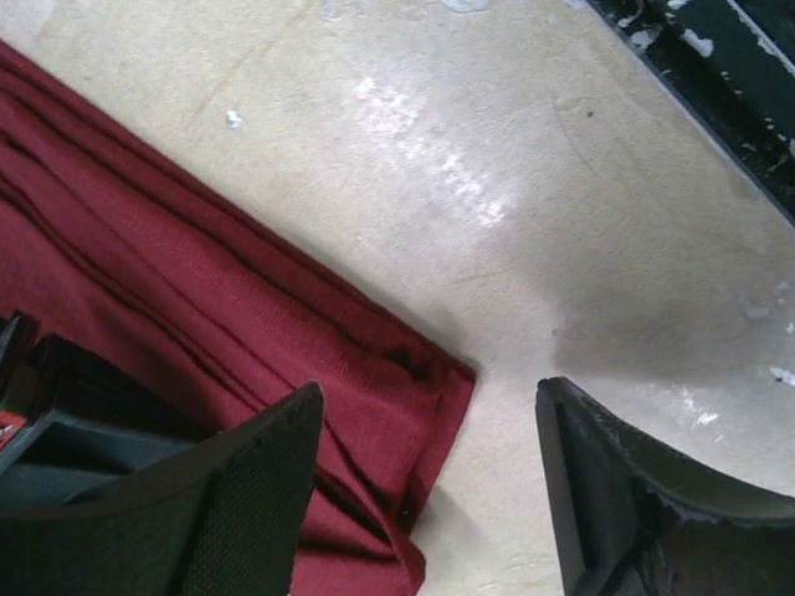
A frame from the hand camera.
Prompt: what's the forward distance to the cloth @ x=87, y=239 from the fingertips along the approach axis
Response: 0.080 metres.

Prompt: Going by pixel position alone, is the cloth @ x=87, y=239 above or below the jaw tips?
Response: Above.

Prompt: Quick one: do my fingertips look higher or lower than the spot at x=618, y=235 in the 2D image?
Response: Lower.

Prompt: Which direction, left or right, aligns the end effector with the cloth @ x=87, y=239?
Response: Left.

